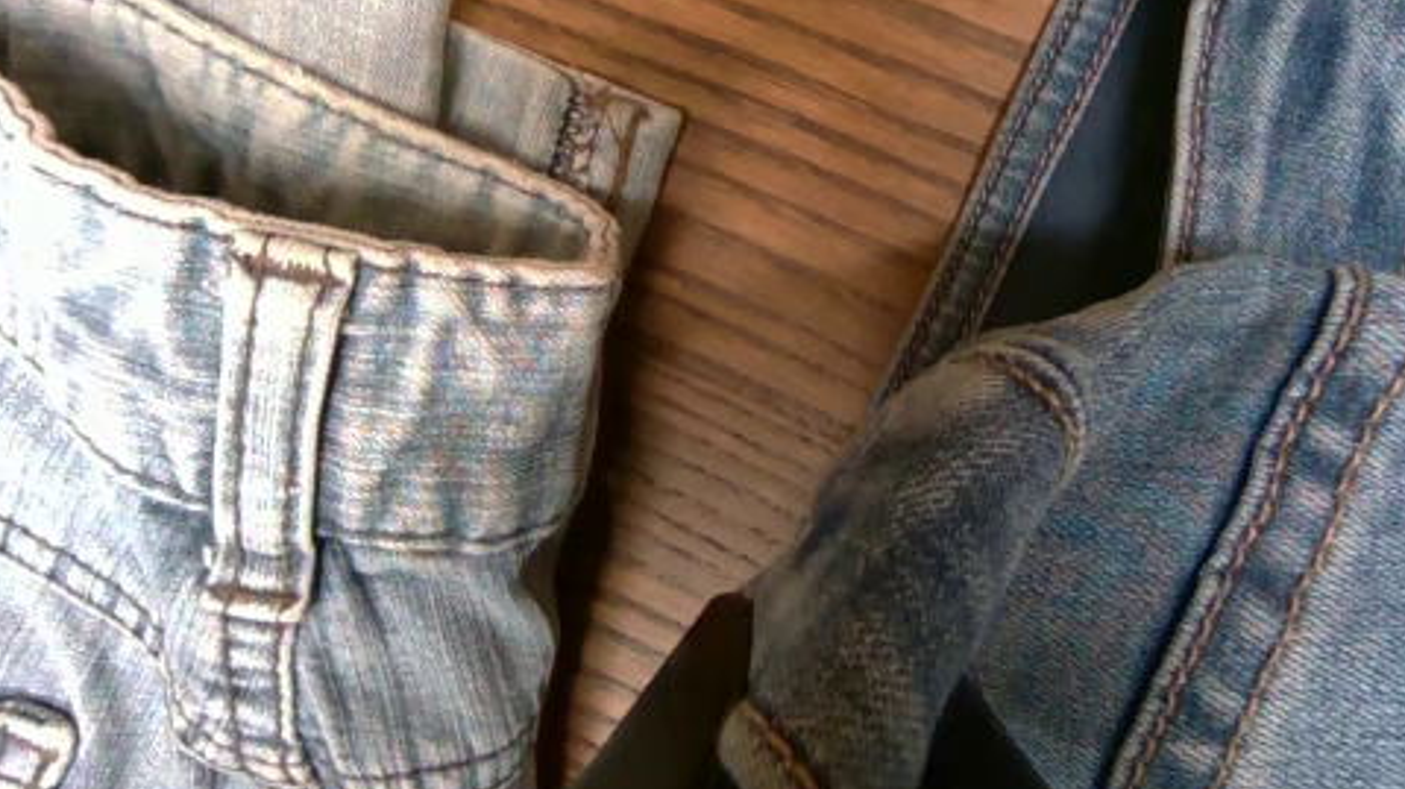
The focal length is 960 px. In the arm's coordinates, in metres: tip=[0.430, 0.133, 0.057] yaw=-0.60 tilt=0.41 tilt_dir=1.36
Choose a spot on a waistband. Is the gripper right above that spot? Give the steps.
Waistband: at (98, 265)
Spot straight below the gripper: (813, 644)
Error right in the image ≈ -0.082 m
Error up in the image ≈ 0.037 m
Image right, in the arm's axes = (cos(yaw), sin(yaw)) = (cos(-0.60), sin(-0.60)) = (0.825, -0.565)
Image up, in the arm's axes = (-sin(yaw), cos(yaw)) = (0.565, 0.825)
Move = error right × image right + error up × image up = -0.082 × (0.825, -0.565) + 0.037 × (0.565, 0.825) = (-0.047, 0.077) m
Goal = tip + move = (0.430, 0.133) + (-0.047, 0.077) = (0.383, 0.210) m
Length of the move = √((-0.047)² + 0.077²) = 0.090 m
Lined up (within 0.02 m)? 0.090 ≥ 0.02, so no
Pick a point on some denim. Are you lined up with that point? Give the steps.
Denim: at (247, 300)
Spot straight below the gripper: (813, 644)
Error right in the image ≈ -0.064 m
Error up in the image ≈ 0.033 m
Image right, in the arm's axes = (cos(yaw), sin(yaw)) = (cos(-0.60), sin(-0.60)) = (0.825, -0.565)
Image up, in the arm's axes = (-sin(yaw), cos(yaw)) = (0.565, 0.825)
Move = error right × image right + error up × image up = -0.064 × (0.825, -0.565) + 0.033 × (0.565, 0.825) = (-0.034, 0.063) m
Goal = tip + move = (0.430, 0.133) + (-0.034, 0.063) = (0.396, 0.196) m
Length of the move = √((-0.034)² + 0.063²) = 0.072 m
Lined up (within 0.02 m)? 0.072 ≥ 0.02, so no
